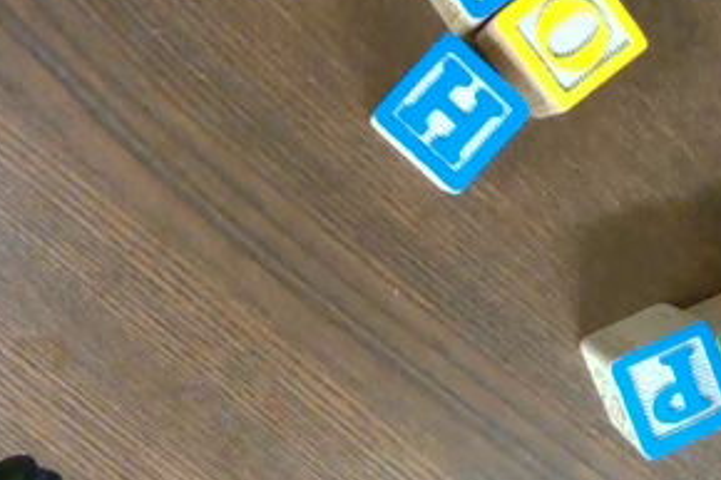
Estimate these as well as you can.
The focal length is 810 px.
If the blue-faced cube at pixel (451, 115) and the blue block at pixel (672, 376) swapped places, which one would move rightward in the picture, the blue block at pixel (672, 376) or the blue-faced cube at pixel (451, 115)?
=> the blue-faced cube
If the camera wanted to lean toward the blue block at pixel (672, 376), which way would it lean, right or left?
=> right
